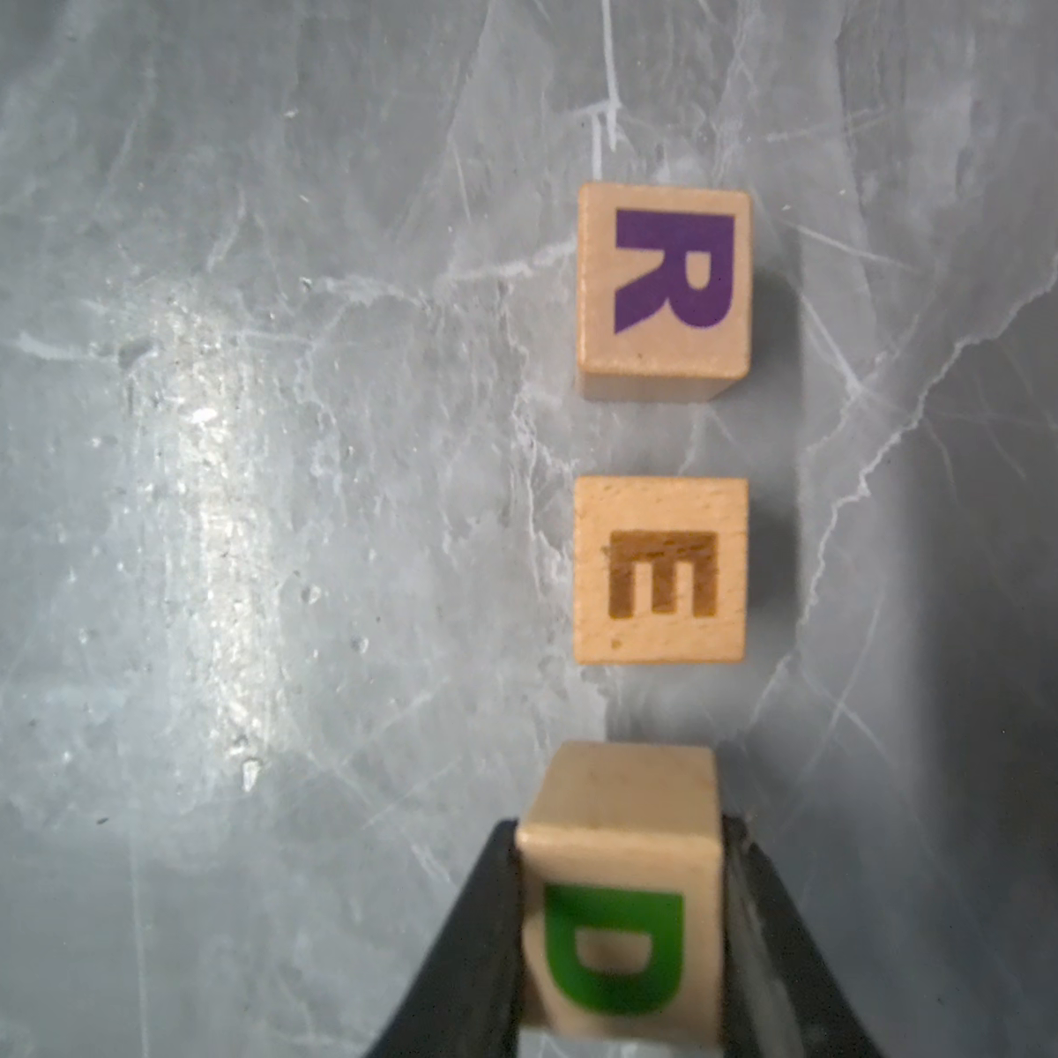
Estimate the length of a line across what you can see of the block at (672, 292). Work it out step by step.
Physical span ≈ 2.9 cm
Edge pixels: (577, 291), (751, 293)
Apparent span = √((751 - 577)² + (293 - 291)²) = 174 px
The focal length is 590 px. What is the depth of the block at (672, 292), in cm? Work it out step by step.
Distance = focal length × physical span / apparent span = 590 × 2.9 / 174 = 9.8 cm
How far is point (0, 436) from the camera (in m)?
0.12
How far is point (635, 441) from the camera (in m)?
0.13
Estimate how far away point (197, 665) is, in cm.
12.3
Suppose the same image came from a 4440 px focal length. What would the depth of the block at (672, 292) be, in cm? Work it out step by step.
Distance = focal length × physical span / apparent span = 4440 × 2.9 / 174 = 74.0 cm
